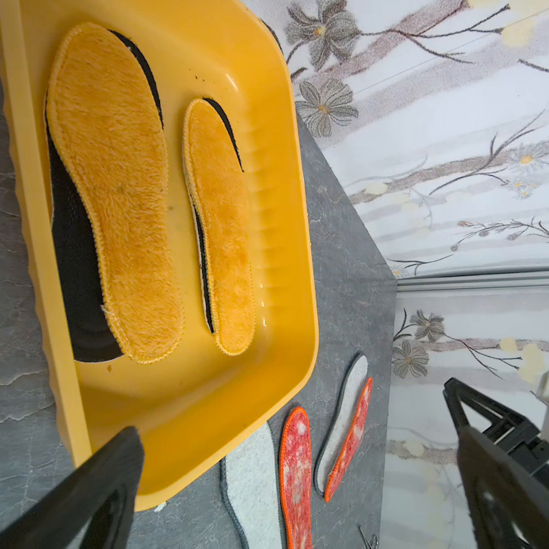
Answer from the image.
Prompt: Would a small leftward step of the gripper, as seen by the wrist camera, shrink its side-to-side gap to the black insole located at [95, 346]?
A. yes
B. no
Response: A

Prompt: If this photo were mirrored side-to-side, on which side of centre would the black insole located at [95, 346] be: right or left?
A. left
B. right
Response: B

